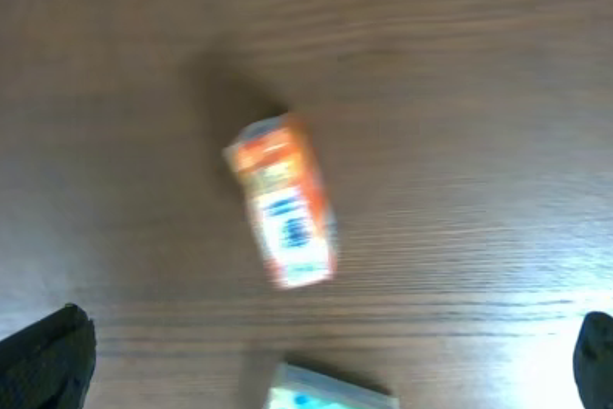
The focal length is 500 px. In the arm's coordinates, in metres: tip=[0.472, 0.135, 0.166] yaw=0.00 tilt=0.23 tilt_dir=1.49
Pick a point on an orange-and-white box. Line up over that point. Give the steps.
Orange-and-white box: at (270, 155)
Where the gripper would land: (328, 152)
Offset right in the picture ≈ -0.026 m
Offset up in the picture ≈ 0.009 m
Picture right, in the arm's axes = (cos(yaw), sin(yaw)) = (cos(0.00), sin(0.00)) = (1.000, 0.000)
Picture up, in the arm's axes = (-sin(yaw), cos(yaw)) = (0.000, 1.000)
Move = offset right × picture right + offset up × picture up = -0.026 × (1.000, 0.000) + 0.009 × (0.000, 1.000) = (-0.026, 0.009) m
New position = tip + move = (0.472, 0.135) + (-0.026, 0.009) = (0.446, 0.144) m
Length of the move = √((-0.026)² + 0.009²) = 0.028 m
Lined up before the move (within 0.02 m)? 0.028 ≥ 0.02, so no
